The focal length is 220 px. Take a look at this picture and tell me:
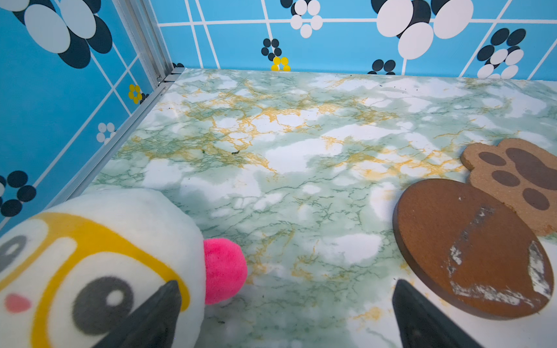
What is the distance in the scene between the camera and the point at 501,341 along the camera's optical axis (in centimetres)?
15.3

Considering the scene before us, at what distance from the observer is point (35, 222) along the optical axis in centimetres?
11.3

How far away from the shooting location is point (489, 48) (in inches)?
14.53

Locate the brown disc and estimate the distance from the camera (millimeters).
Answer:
(471, 248), 178 millimeters

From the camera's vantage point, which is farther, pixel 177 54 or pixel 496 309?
pixel 177 54

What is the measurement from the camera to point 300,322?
16.0 centimetres

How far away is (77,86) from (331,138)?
0.351 m

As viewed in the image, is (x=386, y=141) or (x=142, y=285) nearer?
(x=142, y=285)

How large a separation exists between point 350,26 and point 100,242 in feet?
1.419

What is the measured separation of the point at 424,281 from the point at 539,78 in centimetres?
49.4

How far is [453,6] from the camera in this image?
336 mm

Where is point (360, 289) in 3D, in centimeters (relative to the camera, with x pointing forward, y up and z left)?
(17.5, -8.6, -6.6)

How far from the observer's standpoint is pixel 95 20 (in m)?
0.314

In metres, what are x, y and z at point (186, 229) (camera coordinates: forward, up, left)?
(0.143, -0.033, 0.059)

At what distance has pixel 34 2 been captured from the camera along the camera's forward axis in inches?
9.64

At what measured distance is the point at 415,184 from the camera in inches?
8.48

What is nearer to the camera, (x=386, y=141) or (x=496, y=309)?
(x=496, y=309)

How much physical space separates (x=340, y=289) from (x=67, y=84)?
395mm
